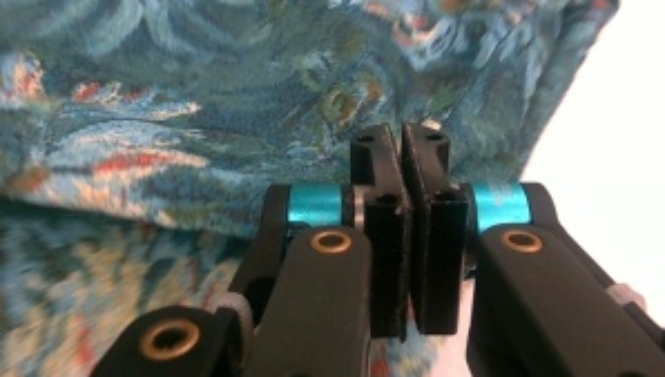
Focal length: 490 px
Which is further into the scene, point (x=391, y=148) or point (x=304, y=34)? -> point (x=304, y=34)
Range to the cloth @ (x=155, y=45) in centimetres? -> 18.2 cm
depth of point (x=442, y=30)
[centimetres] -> 19.0 cm
